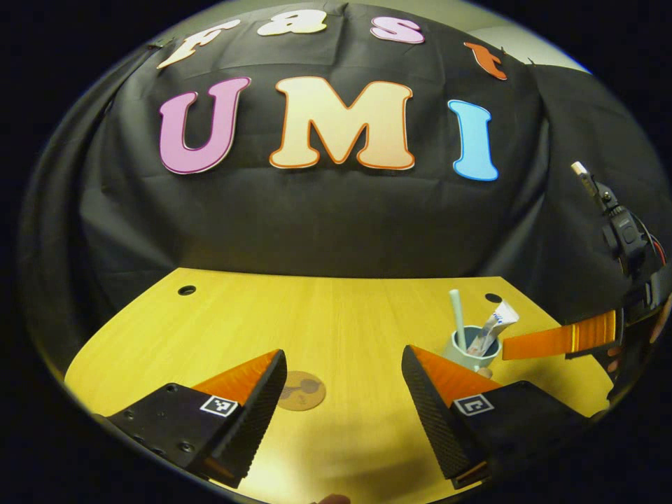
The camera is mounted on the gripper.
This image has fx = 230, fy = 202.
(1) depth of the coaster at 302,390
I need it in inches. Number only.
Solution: 10
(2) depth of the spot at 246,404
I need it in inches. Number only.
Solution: 3
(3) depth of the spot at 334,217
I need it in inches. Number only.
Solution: 22
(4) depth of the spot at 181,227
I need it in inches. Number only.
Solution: 21
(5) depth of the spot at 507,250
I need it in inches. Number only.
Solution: 23
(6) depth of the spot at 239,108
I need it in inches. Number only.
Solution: 16
